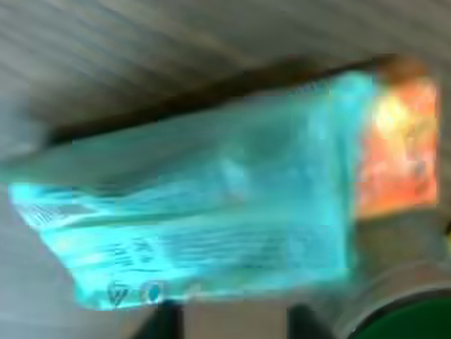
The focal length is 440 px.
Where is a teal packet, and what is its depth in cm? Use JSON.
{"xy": [188, 207], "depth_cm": 14.8}
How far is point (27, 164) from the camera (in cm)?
15.3
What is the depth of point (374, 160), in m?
0.150
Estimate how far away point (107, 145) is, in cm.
15.2
